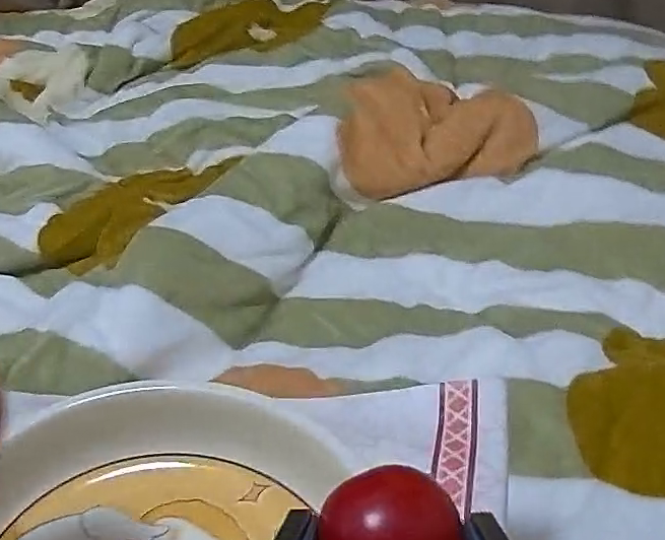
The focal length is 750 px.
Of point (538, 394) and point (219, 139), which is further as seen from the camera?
point (219, 139)

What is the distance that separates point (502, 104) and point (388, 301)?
291mm

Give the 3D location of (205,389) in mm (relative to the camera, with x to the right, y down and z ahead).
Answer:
(-52, 48, 304)

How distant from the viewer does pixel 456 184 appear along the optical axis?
2.545 ft

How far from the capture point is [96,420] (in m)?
0.30

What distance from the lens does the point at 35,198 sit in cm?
79.9

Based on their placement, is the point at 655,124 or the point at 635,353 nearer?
the point at 635,353

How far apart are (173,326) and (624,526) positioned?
14.91 inches

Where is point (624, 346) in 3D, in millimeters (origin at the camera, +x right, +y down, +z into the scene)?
(226, 57, 555)

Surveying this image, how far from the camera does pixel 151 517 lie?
290 mm

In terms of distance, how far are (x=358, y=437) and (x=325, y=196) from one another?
0.44 metres

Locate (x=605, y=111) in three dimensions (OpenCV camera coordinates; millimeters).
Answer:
(316, -192, 837)

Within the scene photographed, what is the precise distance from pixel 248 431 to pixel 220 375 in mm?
308

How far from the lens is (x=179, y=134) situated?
0.87 meters

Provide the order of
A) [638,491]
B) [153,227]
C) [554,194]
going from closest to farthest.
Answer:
[638,491]
[153,227]
[554,194]

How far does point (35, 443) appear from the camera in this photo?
0.968 feet

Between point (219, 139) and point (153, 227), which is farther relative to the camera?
point (219, 139)

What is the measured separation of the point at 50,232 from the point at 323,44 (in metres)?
0.47

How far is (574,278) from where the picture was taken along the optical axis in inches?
25.43

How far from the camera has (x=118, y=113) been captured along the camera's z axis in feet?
3.13

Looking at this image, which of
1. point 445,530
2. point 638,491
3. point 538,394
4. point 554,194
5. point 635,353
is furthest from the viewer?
point 554,194

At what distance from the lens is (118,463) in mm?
306

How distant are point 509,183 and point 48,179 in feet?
1.66
